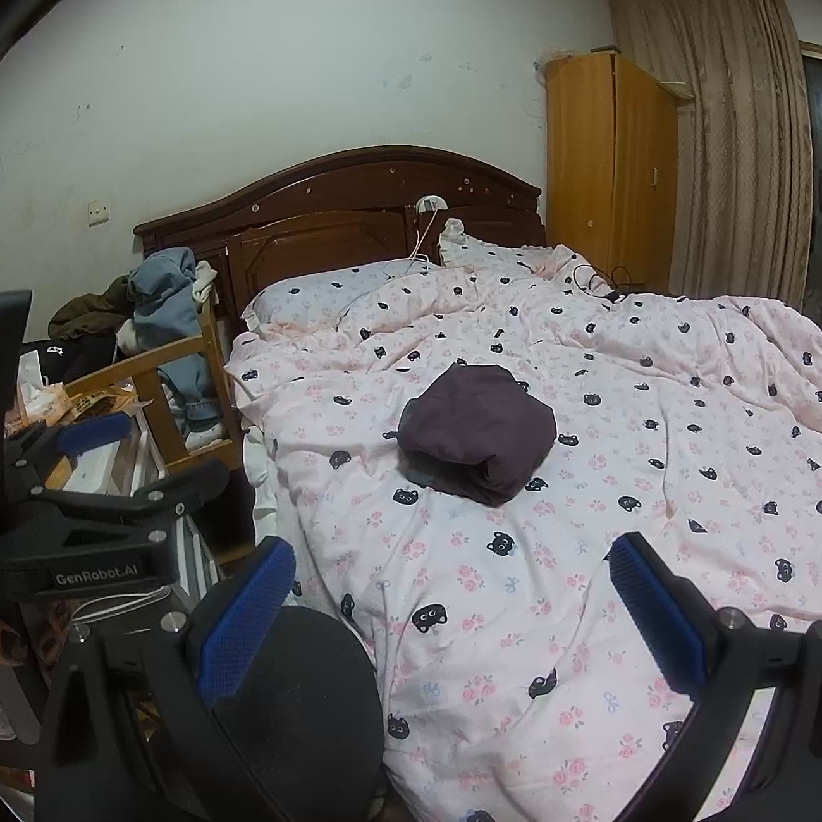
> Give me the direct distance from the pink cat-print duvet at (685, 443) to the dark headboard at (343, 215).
About 50.7 inches.
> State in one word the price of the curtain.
Unknown
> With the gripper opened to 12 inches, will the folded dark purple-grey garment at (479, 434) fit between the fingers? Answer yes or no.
Yes.
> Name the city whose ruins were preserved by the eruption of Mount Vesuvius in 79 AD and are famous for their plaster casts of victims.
The city is Pompeii.
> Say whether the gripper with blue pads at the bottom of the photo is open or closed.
The gripper is open.
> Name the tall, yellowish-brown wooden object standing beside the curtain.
A wardrobe
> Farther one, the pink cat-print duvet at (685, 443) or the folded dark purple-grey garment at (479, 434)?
The pink cat-print duvet.
